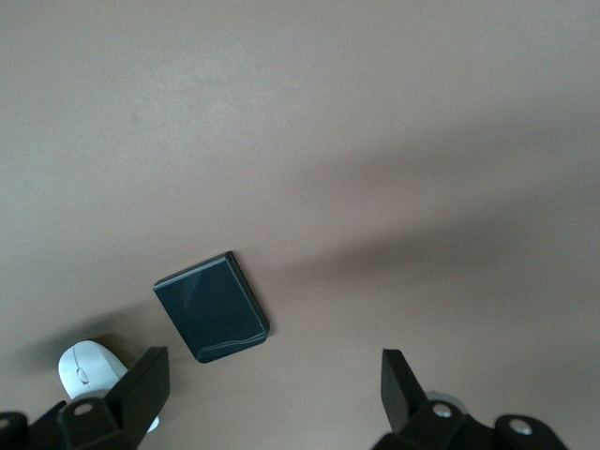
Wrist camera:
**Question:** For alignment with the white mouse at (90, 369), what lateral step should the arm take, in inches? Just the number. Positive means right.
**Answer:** -6.8

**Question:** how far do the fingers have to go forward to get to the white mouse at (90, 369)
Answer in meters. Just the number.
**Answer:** 0.145

